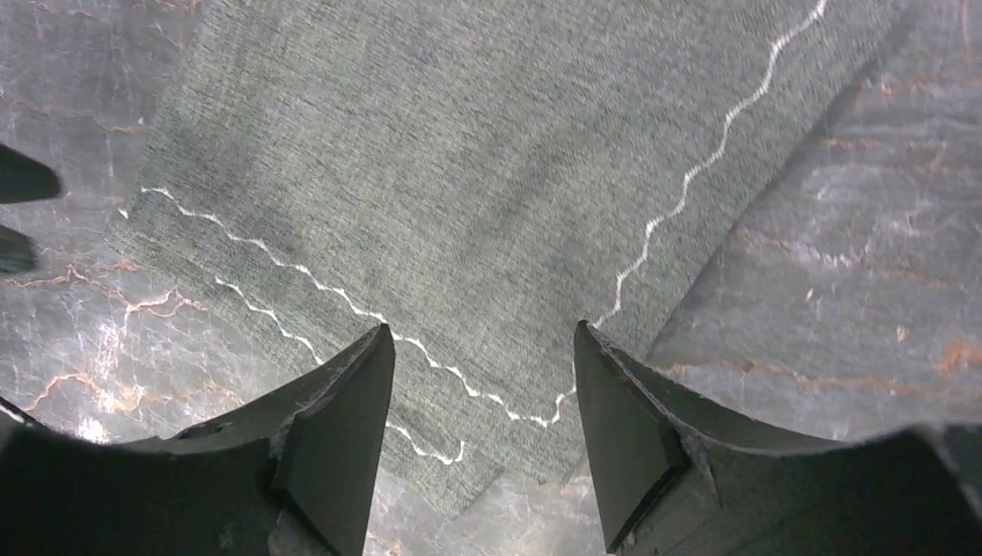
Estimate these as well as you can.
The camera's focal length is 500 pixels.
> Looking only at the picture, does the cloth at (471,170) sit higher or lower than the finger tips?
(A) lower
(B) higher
B
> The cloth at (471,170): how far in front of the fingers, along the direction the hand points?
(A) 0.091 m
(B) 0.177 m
A
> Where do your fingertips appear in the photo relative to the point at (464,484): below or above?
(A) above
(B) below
A
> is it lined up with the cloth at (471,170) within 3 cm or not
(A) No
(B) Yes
B
